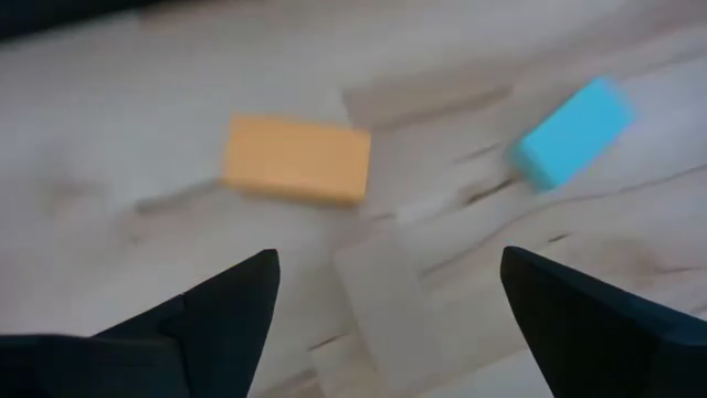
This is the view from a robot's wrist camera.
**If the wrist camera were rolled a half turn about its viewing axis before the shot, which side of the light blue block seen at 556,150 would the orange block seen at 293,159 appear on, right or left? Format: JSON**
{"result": "right"}

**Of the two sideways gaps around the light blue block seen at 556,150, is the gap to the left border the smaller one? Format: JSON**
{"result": "no"}

